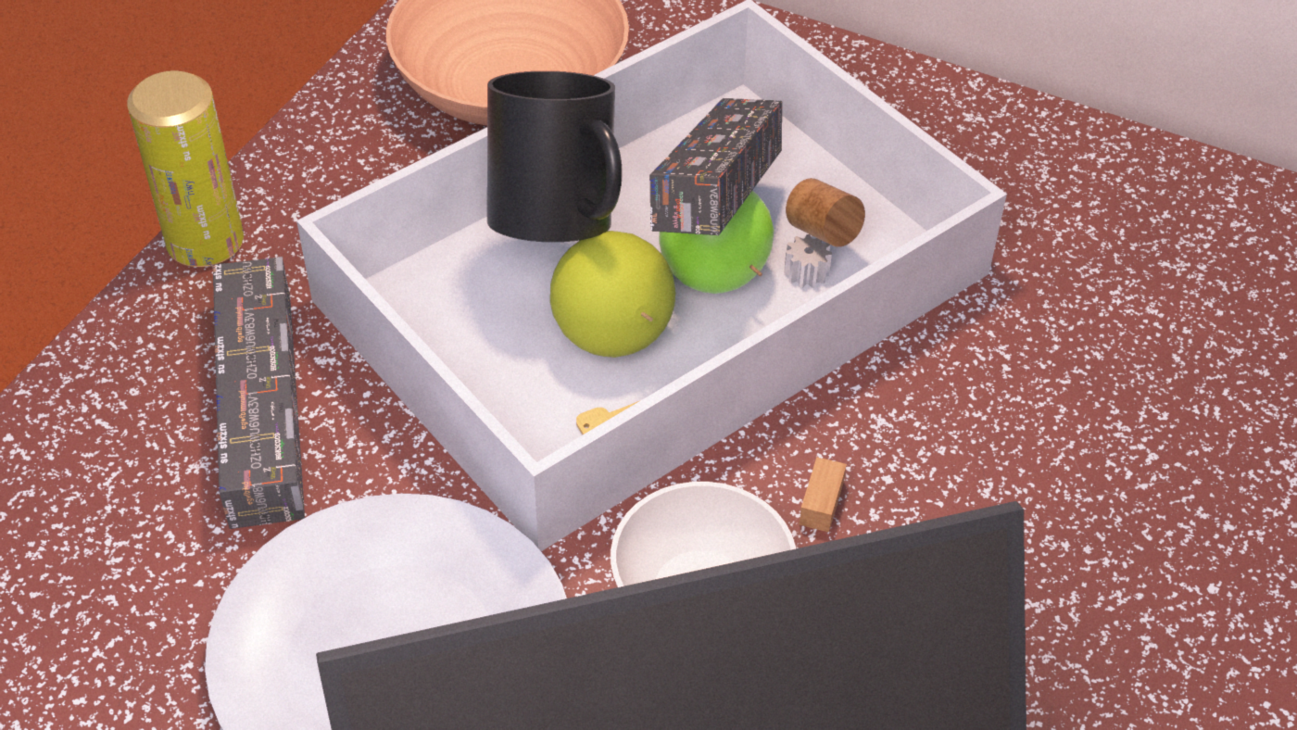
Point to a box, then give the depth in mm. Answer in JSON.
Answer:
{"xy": [715, 167], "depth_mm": 1057}

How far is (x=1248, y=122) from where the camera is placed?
1.36m

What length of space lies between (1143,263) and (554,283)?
414mm

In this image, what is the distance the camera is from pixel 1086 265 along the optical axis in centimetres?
121.8

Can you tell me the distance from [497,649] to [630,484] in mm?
290

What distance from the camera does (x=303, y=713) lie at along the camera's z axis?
0.98 m

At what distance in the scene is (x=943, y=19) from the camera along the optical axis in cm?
142.9

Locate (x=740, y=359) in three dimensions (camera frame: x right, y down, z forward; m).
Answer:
(0.056, -0.003, 1.066)

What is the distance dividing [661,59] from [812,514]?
1.230 ft

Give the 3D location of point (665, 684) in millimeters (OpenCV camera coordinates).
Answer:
(8, 149, 824)

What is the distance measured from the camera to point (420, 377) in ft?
3.54

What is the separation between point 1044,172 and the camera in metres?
1.28

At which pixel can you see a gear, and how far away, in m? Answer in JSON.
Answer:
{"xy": [807, 261], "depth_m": 1.184}

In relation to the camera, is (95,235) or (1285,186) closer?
(1285,186)

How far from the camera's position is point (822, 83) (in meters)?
1.25

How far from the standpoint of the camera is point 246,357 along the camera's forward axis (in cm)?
110.4

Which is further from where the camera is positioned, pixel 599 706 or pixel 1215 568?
pixel 1215 568

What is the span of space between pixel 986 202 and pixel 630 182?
26.0 cm

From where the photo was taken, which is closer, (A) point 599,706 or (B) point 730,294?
(A) point 599,706
